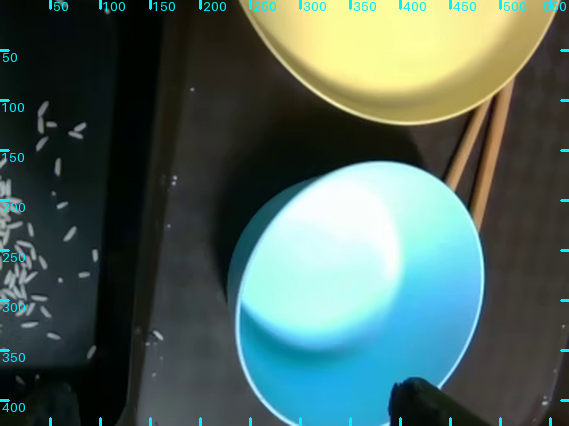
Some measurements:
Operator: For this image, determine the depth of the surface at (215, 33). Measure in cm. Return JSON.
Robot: {"result_cm": 22.1}
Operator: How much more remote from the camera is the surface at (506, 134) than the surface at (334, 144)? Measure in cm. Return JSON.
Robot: {"result_cm": 4.4}
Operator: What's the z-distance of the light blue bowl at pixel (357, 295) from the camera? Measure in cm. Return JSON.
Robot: {"result_cm": 26.9}
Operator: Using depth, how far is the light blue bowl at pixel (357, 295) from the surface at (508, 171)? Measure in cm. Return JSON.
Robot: {"result_cm": 11.5}
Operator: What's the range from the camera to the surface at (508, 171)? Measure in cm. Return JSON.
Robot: {"result_cm": 30.3}
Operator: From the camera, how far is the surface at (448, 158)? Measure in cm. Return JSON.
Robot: {"result_cm": 28.4}
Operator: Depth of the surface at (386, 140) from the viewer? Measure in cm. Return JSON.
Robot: {"result_cm": 26.6}
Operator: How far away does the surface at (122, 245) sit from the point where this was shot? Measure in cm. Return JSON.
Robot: {"result_cm": 20.8}
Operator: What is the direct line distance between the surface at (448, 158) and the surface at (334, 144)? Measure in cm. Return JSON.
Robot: {"result_cm": 7.0}
